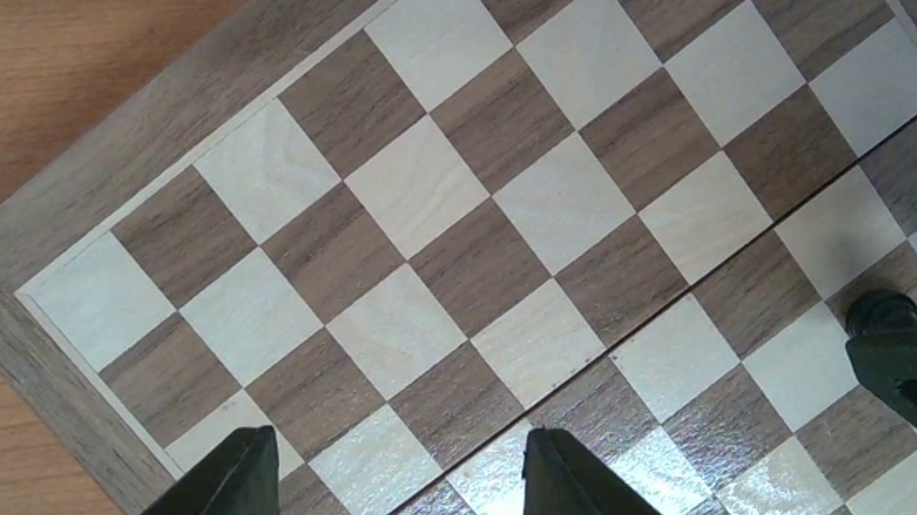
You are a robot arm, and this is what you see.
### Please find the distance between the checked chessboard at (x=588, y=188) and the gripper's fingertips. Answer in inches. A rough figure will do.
5

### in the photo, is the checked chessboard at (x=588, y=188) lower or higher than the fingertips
higher

